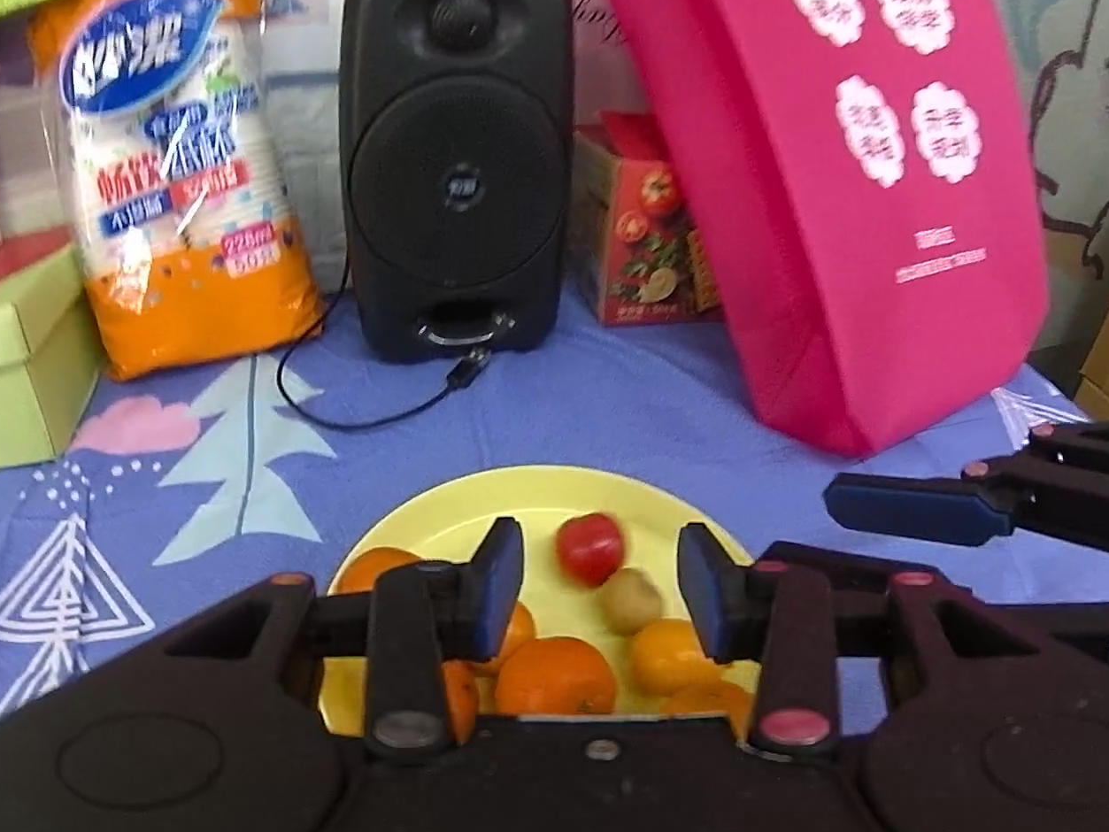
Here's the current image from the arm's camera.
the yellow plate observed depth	0.28 m.
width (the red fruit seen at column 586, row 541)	0.03 m.
